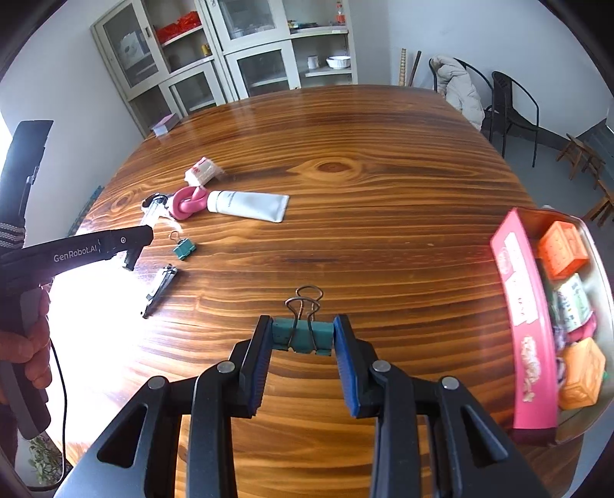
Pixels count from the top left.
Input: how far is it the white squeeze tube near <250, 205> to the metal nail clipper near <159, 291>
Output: 153mm
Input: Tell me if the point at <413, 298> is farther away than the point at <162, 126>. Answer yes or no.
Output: No
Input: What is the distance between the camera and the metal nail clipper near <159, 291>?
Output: 246mm
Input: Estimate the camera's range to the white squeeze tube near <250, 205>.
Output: 278mm
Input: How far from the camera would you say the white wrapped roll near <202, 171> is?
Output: 324mm
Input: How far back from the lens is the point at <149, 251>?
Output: 293mm
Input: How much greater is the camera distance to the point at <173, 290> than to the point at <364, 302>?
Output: 42mm
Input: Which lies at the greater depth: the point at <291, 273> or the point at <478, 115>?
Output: The point at <478, 115>
